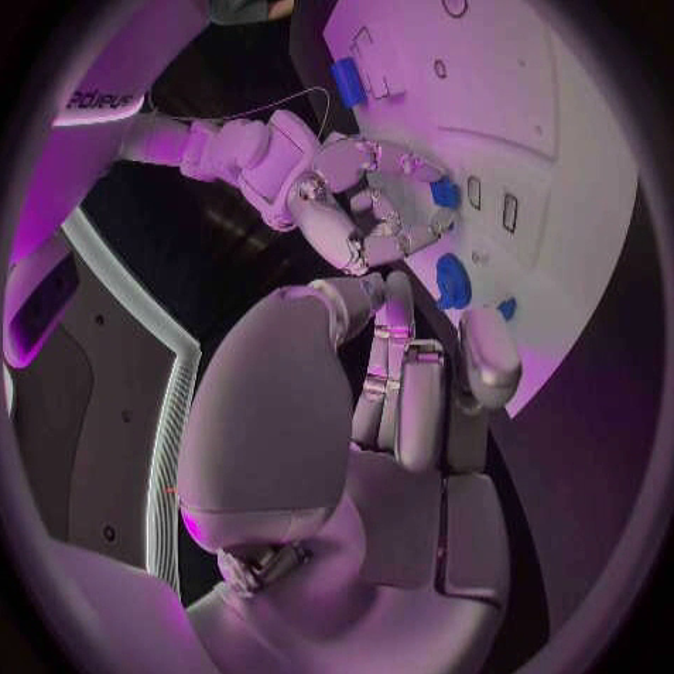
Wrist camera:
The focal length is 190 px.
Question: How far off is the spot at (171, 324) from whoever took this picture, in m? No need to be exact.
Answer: Approximately 1.42 metres

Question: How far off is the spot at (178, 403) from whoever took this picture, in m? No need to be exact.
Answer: Approximately 1.19 metres

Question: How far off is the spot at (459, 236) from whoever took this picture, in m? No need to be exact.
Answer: Approximately 0.17 metres

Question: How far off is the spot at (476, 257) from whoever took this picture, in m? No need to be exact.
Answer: Approximately 0.14 metres

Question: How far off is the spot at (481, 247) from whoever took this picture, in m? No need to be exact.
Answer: Approximately 0.14 metres

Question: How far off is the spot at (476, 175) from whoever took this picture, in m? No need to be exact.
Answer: Approximately 0.11 metres

